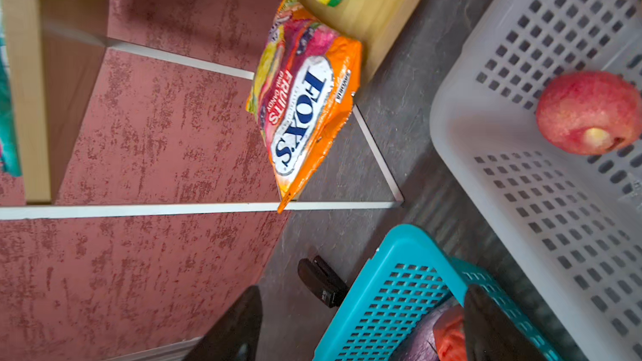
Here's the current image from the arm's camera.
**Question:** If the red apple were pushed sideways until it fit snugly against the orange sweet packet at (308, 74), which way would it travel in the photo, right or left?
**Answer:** Left.

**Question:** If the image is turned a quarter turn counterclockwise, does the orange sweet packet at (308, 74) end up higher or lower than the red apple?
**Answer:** Lower.

